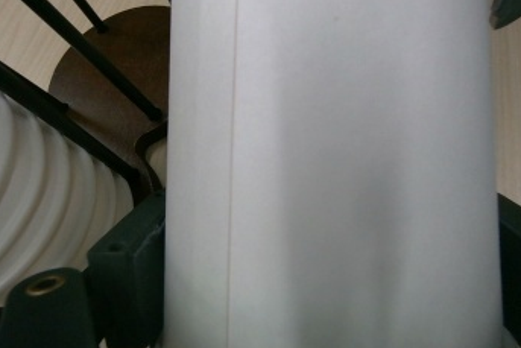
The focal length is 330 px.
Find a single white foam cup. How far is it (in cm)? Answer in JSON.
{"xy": [331, 170], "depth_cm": 5.4}
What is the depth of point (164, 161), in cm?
18.7
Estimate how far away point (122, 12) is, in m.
0.226
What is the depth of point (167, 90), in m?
0.197
